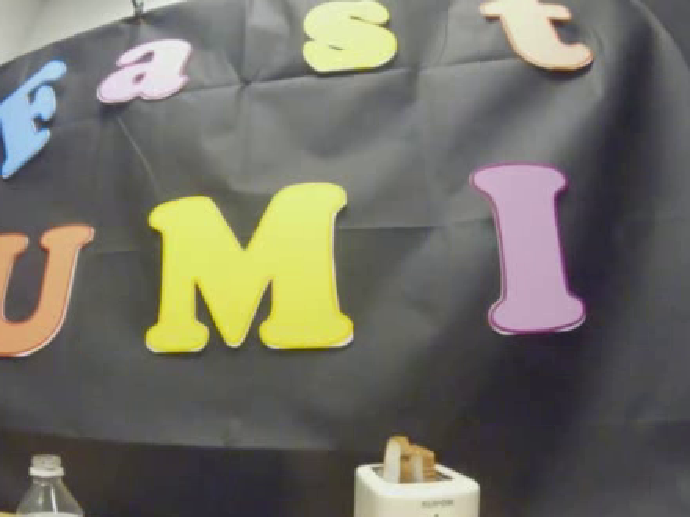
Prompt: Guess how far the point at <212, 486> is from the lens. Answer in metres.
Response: The depth is 0.736 m.

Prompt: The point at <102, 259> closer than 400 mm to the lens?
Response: No.

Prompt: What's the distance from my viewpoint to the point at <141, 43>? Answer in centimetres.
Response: Around 121.6 cm.

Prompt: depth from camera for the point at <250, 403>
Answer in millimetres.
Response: About 777 mm from the camera.

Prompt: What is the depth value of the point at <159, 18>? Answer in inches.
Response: That's 49.6 in.

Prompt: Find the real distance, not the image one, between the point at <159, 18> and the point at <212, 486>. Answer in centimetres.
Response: That's roughly 135.9 cm.

